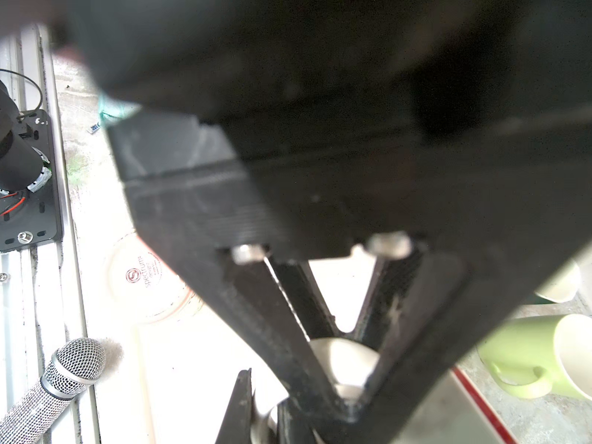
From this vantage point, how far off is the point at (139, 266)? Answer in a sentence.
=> The distance between the lens and the point at (139, 266) is 201 millimetres.
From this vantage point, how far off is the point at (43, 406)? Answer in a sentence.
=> The distance between the lens and the point at (43, 406) is 207 millimetres.
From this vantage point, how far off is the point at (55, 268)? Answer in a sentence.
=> The distance between the lens and the point at (55, 268) is 280 millimetres.
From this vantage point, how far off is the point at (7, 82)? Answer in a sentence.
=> The distance between the lens and the point at (7, 82) is 349 millimetres.
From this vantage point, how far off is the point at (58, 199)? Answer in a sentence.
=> The distance between the lens and the point at (58, 199) is 309 millimetres.
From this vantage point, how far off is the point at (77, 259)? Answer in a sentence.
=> The distance between the lens and the point at (77, 259) is 293 millimetres.
